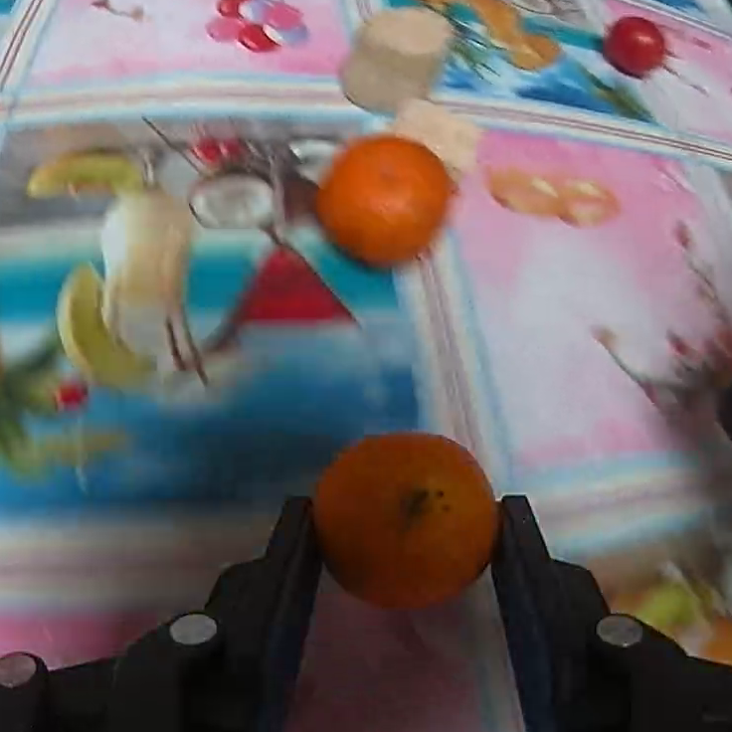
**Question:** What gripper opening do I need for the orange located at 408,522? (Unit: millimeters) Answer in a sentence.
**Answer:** A gripper closing on the orange located at 408,522 needs an opening of about 33 mm.

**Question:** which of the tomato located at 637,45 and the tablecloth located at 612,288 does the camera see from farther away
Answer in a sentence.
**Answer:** Looking at the tomato located at 637,45 and the tablecloth located at 612,288, the one further back is the tomato.

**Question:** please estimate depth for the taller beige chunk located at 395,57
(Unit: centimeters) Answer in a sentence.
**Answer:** The taller beige chunk located at 395,57 sits 17.9 cm from the camera.

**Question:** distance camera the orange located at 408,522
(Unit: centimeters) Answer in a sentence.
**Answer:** In this image, the depth of the orange located at 408,522 is roughly 9.9 cm.

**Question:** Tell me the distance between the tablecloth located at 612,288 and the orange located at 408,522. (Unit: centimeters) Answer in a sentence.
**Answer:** The tablecloth located at 612,288 and the orange located at 408,522 are 12.5 cm apart.

